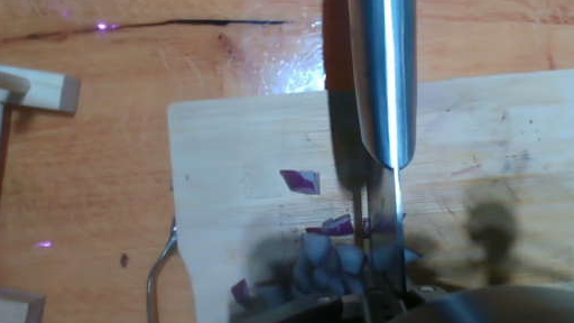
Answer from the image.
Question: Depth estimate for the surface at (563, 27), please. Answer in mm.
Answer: 284 mm

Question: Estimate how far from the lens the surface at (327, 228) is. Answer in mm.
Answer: 266 mm

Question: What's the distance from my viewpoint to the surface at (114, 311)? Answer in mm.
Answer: 289 mm

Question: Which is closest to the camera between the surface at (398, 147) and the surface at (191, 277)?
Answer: the surface at (398, 147)

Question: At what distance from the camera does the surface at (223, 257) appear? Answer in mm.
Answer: 270 mm

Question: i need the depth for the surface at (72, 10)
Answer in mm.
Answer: 291 mm

